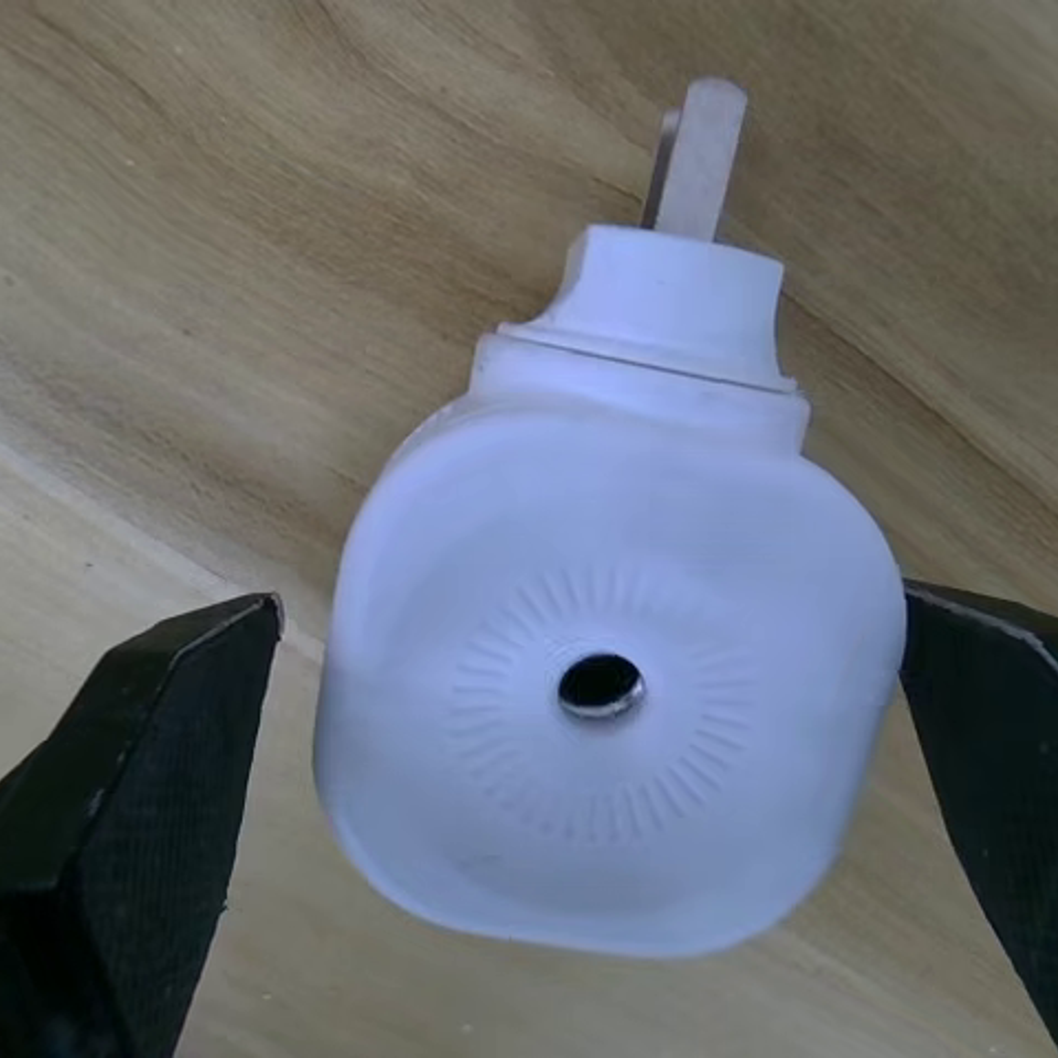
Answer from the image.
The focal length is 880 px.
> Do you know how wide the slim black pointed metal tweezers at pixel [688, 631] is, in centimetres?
I can't spot any slim black pointed metal tweezers.
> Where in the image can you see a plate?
I don't see any plate in this image.
